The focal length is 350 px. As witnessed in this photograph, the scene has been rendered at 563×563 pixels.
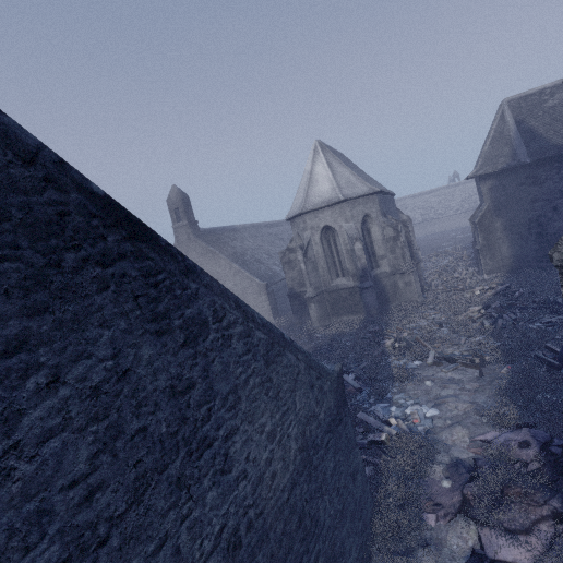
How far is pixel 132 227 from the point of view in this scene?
11.2 ft

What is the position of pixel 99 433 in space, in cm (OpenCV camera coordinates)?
(-143, 119, 284)

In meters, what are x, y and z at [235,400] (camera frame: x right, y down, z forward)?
(-0.56, 1.42, 4.29)

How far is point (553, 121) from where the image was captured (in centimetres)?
2103

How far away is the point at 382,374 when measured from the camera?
13.8 metres

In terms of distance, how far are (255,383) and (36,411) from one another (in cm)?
264

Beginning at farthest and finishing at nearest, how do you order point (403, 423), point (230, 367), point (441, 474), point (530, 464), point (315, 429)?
point (403, 423)
point (441, 474)
point (530, 464)
point (315, 429)
point (230, 367)

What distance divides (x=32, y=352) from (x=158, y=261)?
1.40 meters

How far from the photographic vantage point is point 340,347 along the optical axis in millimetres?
18262

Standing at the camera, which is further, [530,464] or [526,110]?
[526,110]

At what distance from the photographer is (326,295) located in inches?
881

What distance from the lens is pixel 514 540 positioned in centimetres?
617

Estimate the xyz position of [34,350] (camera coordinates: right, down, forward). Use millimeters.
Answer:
(-1752, 483, 2519)

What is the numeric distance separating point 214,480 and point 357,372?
11.4m

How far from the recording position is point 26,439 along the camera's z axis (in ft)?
7.92

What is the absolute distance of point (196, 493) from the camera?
3587 millimetres

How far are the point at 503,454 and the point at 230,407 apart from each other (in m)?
7.15

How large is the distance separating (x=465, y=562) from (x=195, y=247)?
88.9 ft

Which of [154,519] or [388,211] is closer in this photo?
[154,519]

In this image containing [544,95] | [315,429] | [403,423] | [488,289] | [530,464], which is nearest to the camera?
[315,429]

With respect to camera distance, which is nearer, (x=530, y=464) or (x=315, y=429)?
(x=315, y=429)

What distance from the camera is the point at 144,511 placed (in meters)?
3.08

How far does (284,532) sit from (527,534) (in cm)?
441
